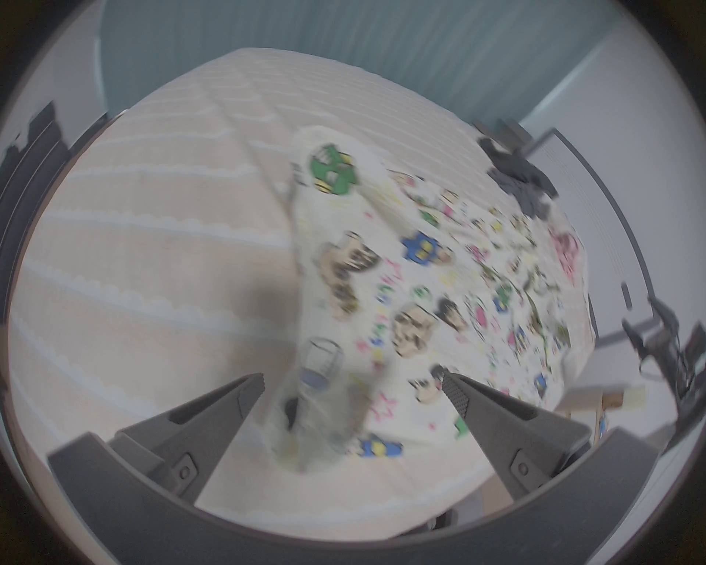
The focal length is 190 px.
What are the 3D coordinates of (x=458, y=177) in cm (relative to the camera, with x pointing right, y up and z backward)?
(24.3, 24.0, -36.8)

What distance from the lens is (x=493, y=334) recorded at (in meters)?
0.214

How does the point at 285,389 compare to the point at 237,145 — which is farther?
the point at 237,145

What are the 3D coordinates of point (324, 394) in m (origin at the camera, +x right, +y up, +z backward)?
(-0.019, -0.077, -0.119)

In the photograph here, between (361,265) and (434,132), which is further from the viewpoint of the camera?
(434,132)

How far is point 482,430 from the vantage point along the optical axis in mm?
54

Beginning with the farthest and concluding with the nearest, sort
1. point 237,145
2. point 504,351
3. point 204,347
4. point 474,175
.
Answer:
1. point 474,175
2. point 504,351
3. point 237,145
4. point 204,347

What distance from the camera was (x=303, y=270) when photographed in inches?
6.06

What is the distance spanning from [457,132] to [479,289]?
76.8 centimetres

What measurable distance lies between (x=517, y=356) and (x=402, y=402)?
221 millimetres

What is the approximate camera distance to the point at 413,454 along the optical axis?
12.4 centimetres

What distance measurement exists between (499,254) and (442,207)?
0.483 feet

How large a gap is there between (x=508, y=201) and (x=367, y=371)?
67.7 cm

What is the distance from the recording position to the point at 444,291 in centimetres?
20.1

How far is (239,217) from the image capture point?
0.154 metres

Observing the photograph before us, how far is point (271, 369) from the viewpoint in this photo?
122mm

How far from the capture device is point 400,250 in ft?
0.619

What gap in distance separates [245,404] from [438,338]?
0.546 feet

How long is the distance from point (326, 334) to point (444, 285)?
0.479 feet

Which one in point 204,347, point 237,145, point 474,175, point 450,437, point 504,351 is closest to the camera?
point 204,347

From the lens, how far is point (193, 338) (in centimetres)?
11.0

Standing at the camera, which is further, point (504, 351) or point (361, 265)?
point (504, 351)

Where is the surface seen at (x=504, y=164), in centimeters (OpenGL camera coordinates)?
(60.7, 47.3, -55.4)
